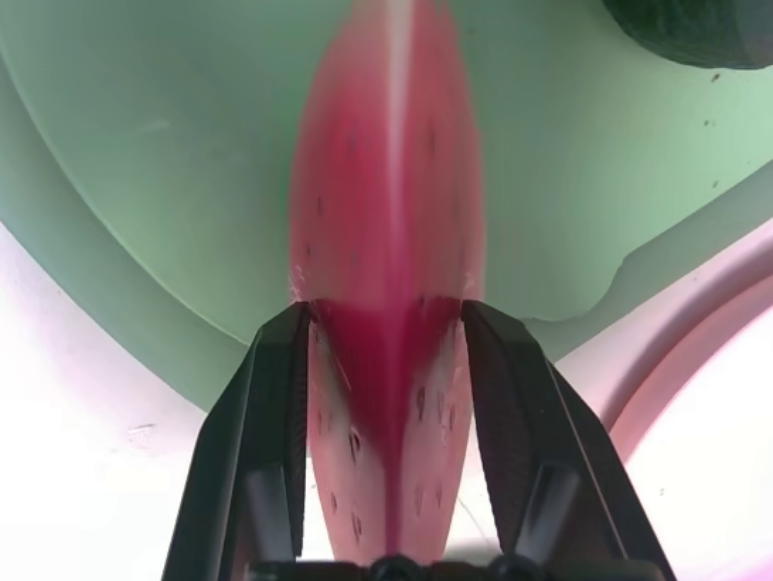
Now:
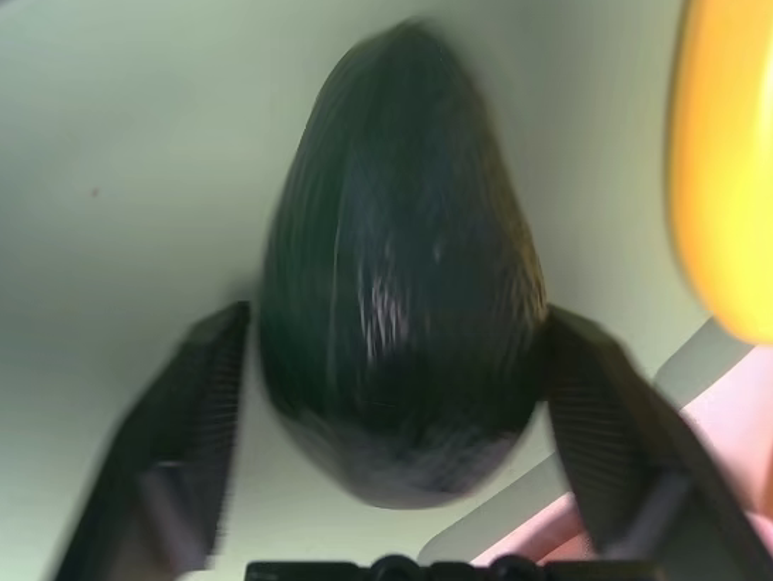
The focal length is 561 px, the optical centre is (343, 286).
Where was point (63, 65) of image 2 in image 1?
out of view
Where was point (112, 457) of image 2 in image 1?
on the gripper
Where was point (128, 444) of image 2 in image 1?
on the gripper
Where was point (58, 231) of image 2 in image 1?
out of view
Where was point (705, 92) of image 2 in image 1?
out of view
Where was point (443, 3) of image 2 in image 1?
out of view
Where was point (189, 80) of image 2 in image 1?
out of view
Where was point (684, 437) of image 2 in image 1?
on the gripper
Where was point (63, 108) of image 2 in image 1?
out of view
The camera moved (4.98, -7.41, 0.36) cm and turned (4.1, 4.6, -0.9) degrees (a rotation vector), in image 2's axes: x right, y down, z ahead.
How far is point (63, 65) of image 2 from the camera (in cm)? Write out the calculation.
In image 1: out of view, so can't triangulate
Depth ≈ 11.4 cm
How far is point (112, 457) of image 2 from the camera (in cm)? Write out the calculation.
In image 1: it moves with the camera, so can't triangulate
Depth ≈ 8.1 cm
